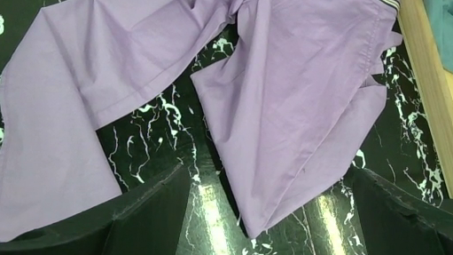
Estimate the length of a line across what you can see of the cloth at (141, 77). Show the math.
Physical span ≈ 51.4 cm
Edge pixels: (2, 79), (371, 74)
Span in pixels = √((371 - 2)² + (79 - 74)²) = 369 px
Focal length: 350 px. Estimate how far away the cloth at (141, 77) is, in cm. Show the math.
Depth = focal length × physical span / span in pixels = 350 × 51.4 / 369 = 48.8 cm
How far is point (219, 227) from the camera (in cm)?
47.6
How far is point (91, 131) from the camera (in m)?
0.42
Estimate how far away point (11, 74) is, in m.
0.41
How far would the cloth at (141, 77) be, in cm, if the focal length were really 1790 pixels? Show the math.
Depth = focal length × physical span / span in pixels = 1790 × 51.4 / 369 = 249.3 cm
